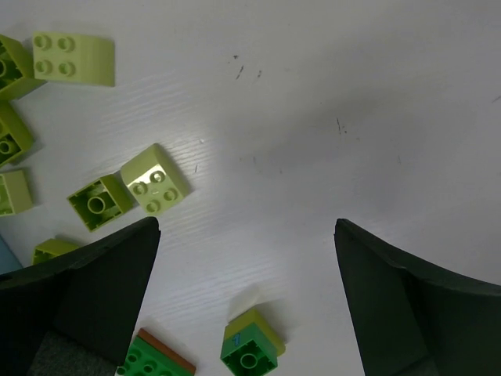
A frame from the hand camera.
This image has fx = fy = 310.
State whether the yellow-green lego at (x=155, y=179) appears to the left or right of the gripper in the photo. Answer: left
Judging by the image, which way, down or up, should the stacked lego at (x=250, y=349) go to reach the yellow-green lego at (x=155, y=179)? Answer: up
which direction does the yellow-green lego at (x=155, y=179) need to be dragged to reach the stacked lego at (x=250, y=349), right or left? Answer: right
